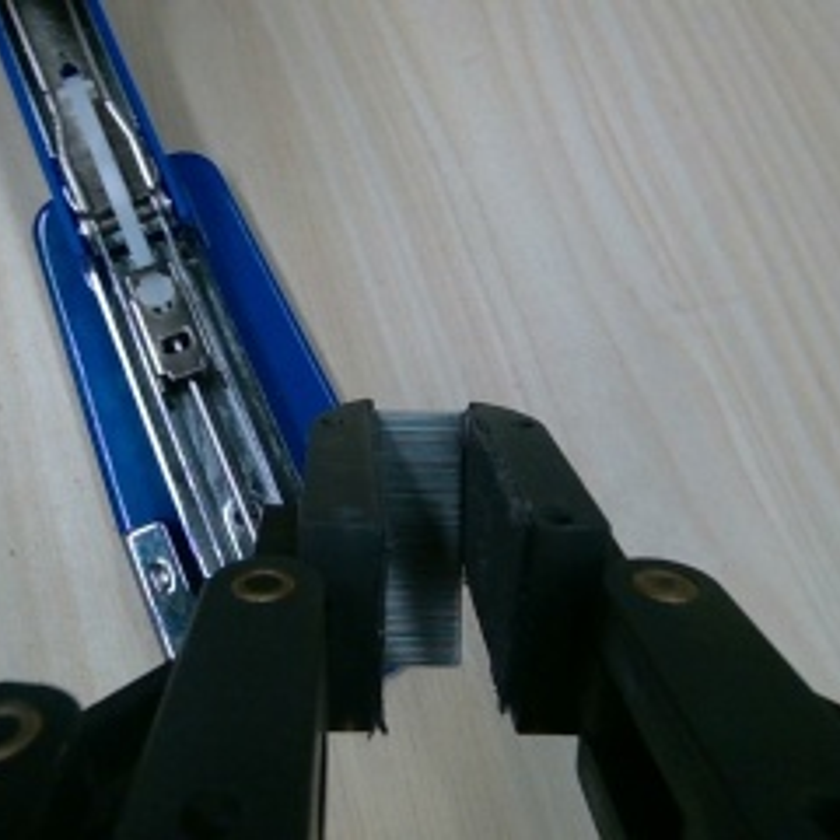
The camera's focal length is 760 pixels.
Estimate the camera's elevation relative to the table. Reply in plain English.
The lens's height over the table is 7.1 inches.

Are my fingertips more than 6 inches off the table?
nope

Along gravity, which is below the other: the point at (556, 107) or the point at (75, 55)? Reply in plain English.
Of the point at (556, 107) and the point at (75, 55), the point at (556, 107) is lower.

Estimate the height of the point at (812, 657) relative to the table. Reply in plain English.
Measured up from the table, the point at (812, 657) is at 0.0 inches.

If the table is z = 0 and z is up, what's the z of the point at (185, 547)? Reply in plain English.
Relative to the table, the height of the point at (185, 547) is 0.6 inches.

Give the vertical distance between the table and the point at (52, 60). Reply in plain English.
The point at (52, 60) is 1.3 inches above the table.

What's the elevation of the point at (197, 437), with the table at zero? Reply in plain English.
Measured up from the table, the point at (197, 437) is at 0.8 inches.

